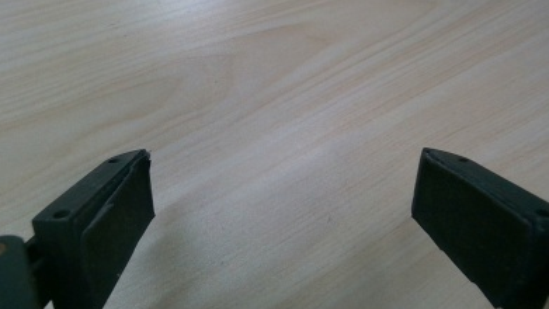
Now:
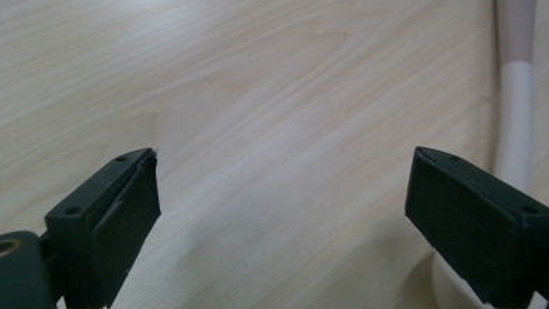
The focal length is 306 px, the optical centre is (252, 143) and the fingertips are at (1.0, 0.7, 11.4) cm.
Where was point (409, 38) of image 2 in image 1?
[502, 13]
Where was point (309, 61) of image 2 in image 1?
[395, 23]
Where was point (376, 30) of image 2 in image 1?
[466, 2]
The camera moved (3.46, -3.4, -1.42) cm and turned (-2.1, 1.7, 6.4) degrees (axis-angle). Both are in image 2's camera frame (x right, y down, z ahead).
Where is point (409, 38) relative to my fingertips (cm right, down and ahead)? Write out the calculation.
Match in image 1: (502, 13)
Lens distortion: small
Corrected for the turn = (502, 13) rotated by (2.1, -1.7, -6.4) degrees = (475, -24)
Parallax in x = 475 - 409 = 66 px
Pixels from centre = 475 - 252 = 223 px
Depth = (focal length * move right - pixels from centre * move ahead) / parallax = (306 * 3.46 - 223 * (-1.42)) / 66 = (1058.76 - (-316.66)) / 66 = 1375.42 / 66 = 20.8 cm
Right of the camera = (x - centre x) * depth / focal length = (409 - 252) * 20.8 / 306 = 10.7 cm
Down from the camera = (y - centre y) * depth / focal length = (38 - 143) * 20.8 / 306 = -7.1 cm
From the fingertips = (right, down, depth) - fingertips = (10.7, -7.1, 20.8) - (1.0, 0.7, 11.4) = (9.7, -7.8, 9.4) cm
Would closing now pinch that exact spot? no
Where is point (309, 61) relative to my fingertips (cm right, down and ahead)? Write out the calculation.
Match in image 1: (395, 23)
Lens distortion: small
Corrected for the turn = (395, 23) rotated by (2.1, -1.7, -6.4) degrees = (371, -3)
Parallax in y = -3 - 61 = -64 px
Pixels from centre = -3 - 143 = -146 px
Depth = (focal length * move down - pixels from centre * move ahead) / parallax = (306 * (-3.4) - (-146) * (-1.42)) / (-64) = (-1040.4 - 207.32) / (-64) = -1247.72 / (-64) = 19.5 cm
Right of the camera = (x - centre x) * depth / focal length = (309 - 252) * 19.5 / 306 = 3.6 cm
Down from the camera = (y - centre y) * depth / focal length = (61 - 143) * 19.5 / 306 = -5.2 cm
From the fingertips = (right, down, depth) - fingertips = (3.6, -5.2, 19.5) - (1.0, 0.7, 11.4) = (2.6, -5.9, 8.1) cm
Would closing now pinch that exact spot? no
